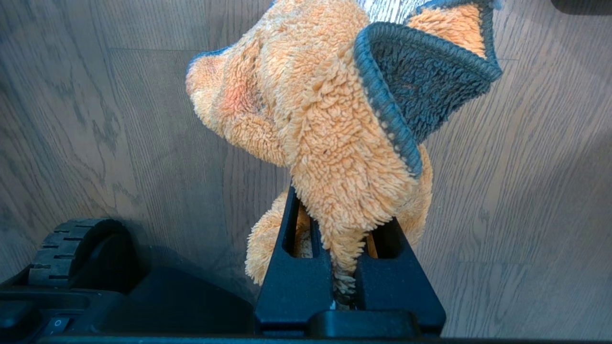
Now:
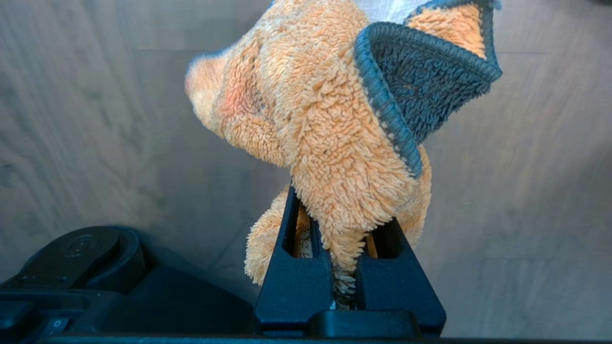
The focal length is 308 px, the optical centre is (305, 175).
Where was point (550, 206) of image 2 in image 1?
[522, 211]
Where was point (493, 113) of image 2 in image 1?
[465, 118]
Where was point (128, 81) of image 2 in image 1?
[101, 78]
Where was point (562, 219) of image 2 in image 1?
[534, 224]
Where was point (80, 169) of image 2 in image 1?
[54, 165]
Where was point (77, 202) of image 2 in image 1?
[52, 198]
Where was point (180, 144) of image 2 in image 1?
[154, 142]
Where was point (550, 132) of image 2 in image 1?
[521, 137]
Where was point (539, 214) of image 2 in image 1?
[512, 219]
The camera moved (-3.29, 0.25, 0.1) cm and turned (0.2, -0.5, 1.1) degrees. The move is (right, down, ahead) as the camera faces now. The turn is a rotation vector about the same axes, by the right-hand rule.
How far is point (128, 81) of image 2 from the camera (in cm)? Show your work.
Match in image 1: (101, 78)
Lens distortion: small
Without the rotation = (101, 78) rotated by (-0.2, 0.5, -1.1) degrees = (103, 84)
Parallax in x = 103 - 128 = -25 px
Pixels from centre = 103 - 305 = -202 px
Depth = (focal length × move right - pixels from centre × move ahead) / parallax = (308 × (-3.29) - (-202) × 0.1) / (-25) = (-1013.32 - (-20.2)) / (-25) = -993.12 / (-25) = 39.7 cm
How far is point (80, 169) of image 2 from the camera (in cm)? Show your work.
Match in image 1: (54, 165)
Lens distortion: small
Without the rotation = (54, 165) rotated by (-0.2, 0.5, -1.1) degrees = (58, 171)
Parallax in x = 58 - 80 = -22 px
Pixels from centre = 58 - 305 = -247 px
Depth = (focal length × move right - pixels from centre × move ahead) / parallax = (308 × (-3.29) - (-247) × 0.1) / (-22) = (-1013.32 - (-24.7)) / (-22) = -988.62 / (-22) = 44.9 cm
